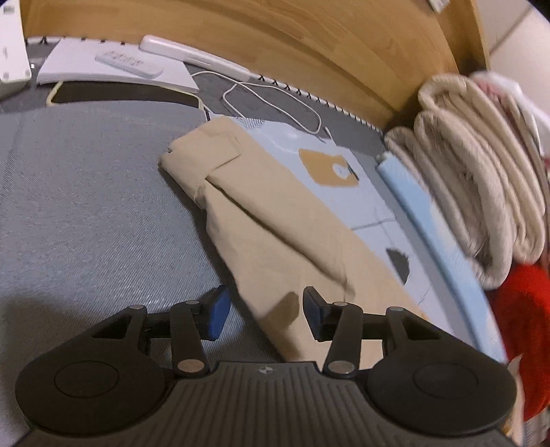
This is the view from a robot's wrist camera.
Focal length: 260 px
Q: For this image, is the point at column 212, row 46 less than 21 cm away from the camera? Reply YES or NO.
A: NO
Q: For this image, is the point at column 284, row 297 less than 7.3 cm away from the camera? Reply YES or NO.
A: NO
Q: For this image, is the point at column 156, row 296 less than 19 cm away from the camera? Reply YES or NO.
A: YES
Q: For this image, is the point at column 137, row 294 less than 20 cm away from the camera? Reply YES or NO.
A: YES
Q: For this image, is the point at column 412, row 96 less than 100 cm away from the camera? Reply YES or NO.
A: YES
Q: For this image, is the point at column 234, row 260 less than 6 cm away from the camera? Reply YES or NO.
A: NO
